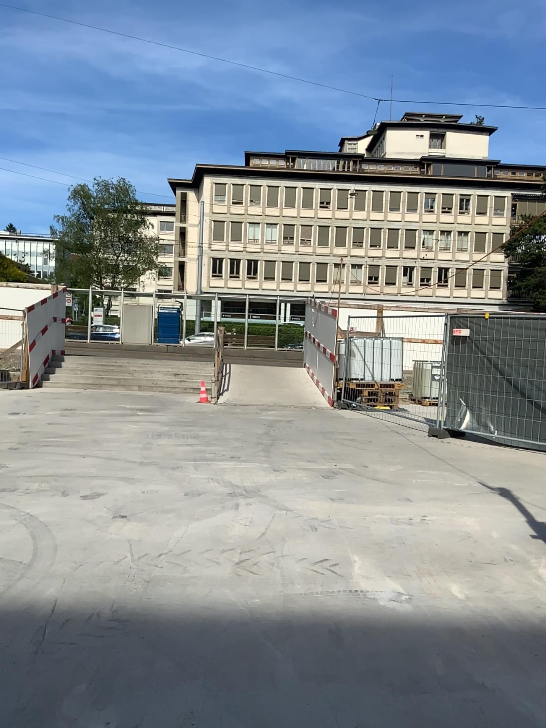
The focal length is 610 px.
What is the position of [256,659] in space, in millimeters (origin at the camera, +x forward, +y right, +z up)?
(2980, -78, -1493)

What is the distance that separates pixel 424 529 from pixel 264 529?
132 centimetres

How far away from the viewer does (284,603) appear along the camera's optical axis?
11.7 feet

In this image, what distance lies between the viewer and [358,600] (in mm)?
3662

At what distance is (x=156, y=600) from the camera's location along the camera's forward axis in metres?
3.52

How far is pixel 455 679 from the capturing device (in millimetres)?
2885

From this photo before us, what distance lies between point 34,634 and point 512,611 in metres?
2.68

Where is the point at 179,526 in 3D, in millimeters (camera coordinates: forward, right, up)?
(4797, -734, -1346)

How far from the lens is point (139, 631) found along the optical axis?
3160 millimetres

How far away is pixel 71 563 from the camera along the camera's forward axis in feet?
13.1

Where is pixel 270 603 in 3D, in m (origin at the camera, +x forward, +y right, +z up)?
(3.57, -0.01, -1.45)

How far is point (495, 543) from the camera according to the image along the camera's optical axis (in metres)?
4.75

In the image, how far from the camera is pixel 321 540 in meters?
4.64

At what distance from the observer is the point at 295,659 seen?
9.84ft
